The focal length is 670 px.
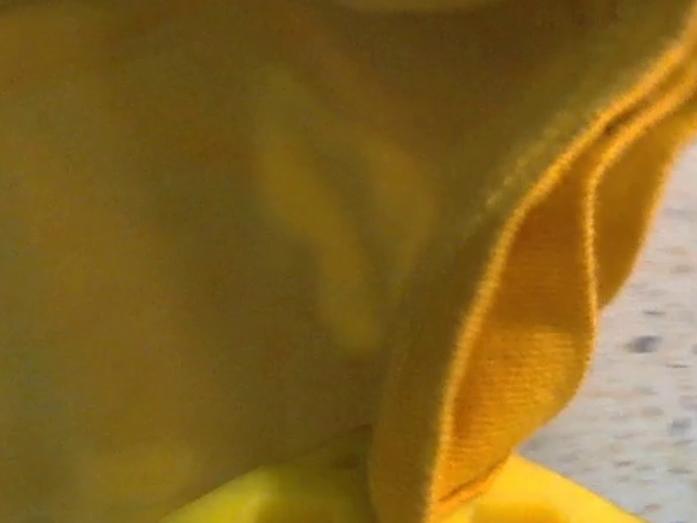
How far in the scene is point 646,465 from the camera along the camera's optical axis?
0.137 metres

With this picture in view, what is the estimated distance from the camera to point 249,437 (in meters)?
0.164

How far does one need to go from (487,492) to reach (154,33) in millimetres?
124

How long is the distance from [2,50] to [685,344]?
0.167 metres

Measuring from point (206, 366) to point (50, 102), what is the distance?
7.3 centimetres

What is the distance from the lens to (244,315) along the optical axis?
0.159 m

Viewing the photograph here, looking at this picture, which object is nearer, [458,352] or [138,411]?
[458,352]

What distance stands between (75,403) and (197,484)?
0.038 meters

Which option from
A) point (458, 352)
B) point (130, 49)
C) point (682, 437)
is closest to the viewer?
point (458, 352)

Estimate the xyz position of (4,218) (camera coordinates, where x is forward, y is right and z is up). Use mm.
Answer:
(174, -86, 11)

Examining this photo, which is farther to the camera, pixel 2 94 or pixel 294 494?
pixel 2 94

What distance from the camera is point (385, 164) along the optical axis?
13.6 cm

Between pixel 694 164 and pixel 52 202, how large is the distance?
14.5 centimetres

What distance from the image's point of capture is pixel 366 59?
13.3cm

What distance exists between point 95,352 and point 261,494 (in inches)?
4.41

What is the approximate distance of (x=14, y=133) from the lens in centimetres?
16.8

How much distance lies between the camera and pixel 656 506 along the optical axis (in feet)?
0.453

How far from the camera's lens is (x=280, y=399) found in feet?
0.524

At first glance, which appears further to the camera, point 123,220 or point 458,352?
point 123,220

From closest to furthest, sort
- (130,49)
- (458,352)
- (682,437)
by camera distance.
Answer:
1. (458,352)
2. (682,437)
3. (130,49)

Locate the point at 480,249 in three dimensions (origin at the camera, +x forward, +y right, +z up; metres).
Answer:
(0.065, 0.013, 0.001)

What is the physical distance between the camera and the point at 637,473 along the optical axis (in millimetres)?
138

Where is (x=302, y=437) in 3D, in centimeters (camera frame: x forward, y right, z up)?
(15.9, -1.0, -4.1)
